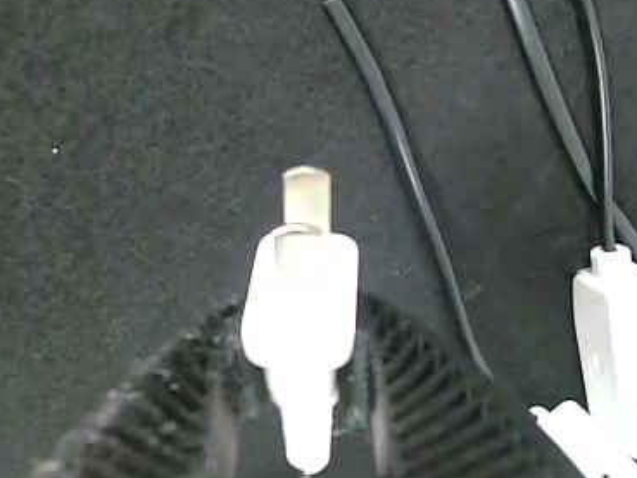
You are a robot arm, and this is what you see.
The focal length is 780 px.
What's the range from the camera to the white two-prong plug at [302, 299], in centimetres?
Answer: 12.1
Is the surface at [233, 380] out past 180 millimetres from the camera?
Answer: No.
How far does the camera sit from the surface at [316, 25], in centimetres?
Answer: 19.0
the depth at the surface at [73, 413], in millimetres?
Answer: 213
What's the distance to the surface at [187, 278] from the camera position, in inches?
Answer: 8.1
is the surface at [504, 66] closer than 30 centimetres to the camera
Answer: Yes.
